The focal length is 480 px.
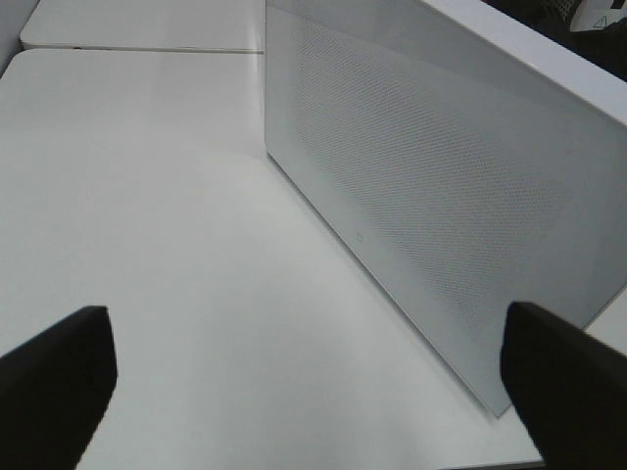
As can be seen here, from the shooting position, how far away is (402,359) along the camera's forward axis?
0.382 m

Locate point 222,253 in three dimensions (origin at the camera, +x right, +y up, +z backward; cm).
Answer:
(-8.1, -3.6, -44.2)

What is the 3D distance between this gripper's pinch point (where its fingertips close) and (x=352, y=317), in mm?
291

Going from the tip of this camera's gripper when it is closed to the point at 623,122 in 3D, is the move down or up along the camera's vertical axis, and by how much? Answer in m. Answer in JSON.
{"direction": "up", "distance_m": 0.068}

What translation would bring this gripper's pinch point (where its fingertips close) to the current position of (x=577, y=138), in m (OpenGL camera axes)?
(0.116, 0.065, -0.093)

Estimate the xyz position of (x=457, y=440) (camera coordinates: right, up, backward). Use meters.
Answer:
(0.103, -0.160, -0.344)

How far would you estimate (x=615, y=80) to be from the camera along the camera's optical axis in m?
0.215

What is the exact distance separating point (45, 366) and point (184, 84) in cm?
57.5

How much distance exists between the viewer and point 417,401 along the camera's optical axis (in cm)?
36.0

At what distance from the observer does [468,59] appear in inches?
9.78

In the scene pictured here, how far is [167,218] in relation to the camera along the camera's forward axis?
0.466 m

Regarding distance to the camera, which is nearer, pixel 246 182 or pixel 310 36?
pixel 310 36

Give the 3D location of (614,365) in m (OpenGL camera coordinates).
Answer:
(0.054, -0.027, -0.088)

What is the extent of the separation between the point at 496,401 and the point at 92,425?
0.302 meters

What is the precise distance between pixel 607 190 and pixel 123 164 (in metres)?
0.448

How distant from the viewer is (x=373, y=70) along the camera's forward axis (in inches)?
12.53

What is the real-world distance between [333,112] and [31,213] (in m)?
0.303

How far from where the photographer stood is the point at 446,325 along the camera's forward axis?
35.7cm

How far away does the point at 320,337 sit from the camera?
0.391m

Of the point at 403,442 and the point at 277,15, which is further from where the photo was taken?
the point at 277,15

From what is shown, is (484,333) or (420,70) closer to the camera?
(420,70)

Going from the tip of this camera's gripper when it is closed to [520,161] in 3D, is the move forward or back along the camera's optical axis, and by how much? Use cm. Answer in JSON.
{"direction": "forward", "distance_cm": 12.3}

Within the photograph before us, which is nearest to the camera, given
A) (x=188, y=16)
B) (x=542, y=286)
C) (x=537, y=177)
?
(x=537, y=177)

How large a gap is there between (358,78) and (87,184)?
1.011 ft

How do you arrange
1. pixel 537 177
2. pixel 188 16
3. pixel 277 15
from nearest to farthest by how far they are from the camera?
pixel 537 177 → pixel 277 15 → pixel 188 16

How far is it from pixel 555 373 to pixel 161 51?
2.228 ft

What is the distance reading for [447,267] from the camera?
32.7 centimetres
